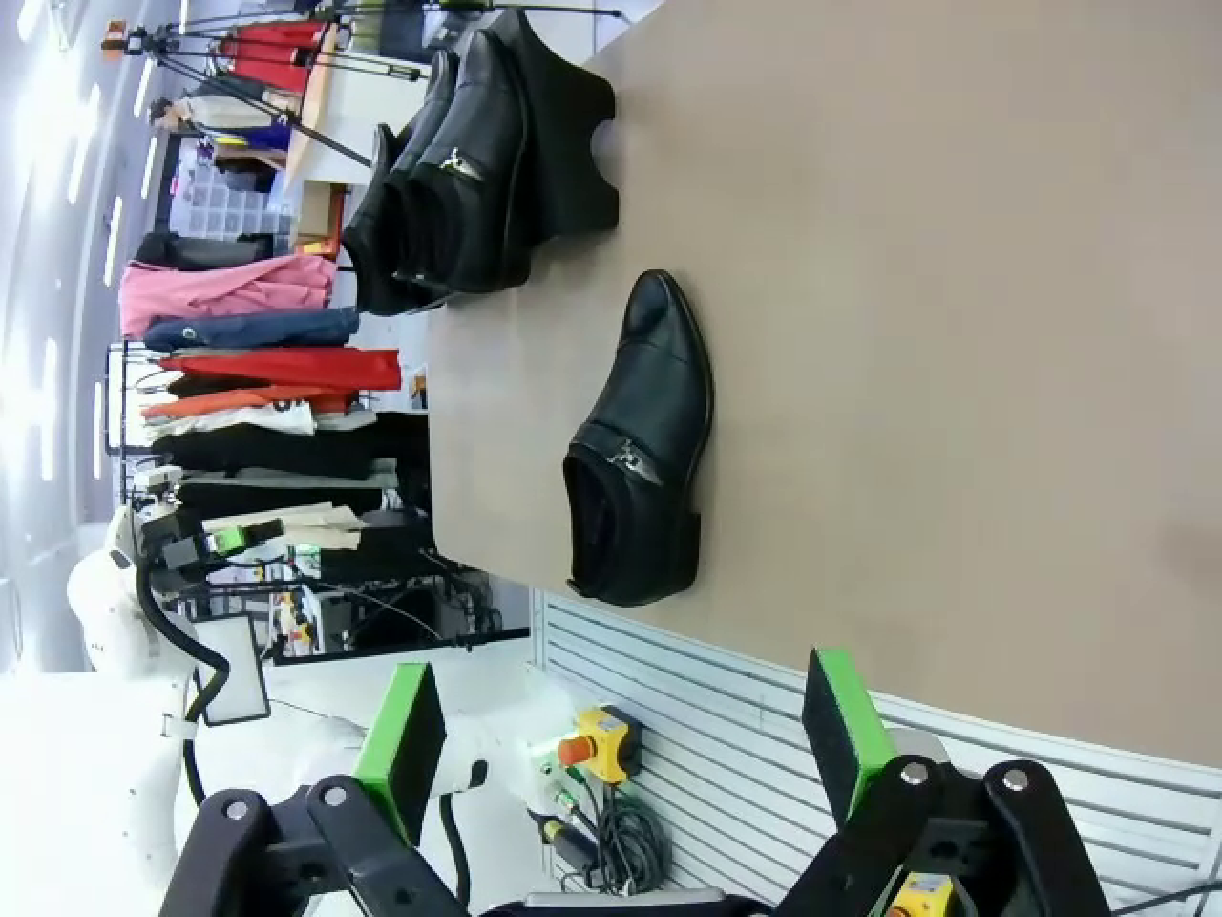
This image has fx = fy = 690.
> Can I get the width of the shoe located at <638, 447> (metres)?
0.101 m
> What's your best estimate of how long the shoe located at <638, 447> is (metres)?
0.275 m
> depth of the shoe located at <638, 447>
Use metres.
0.526 m
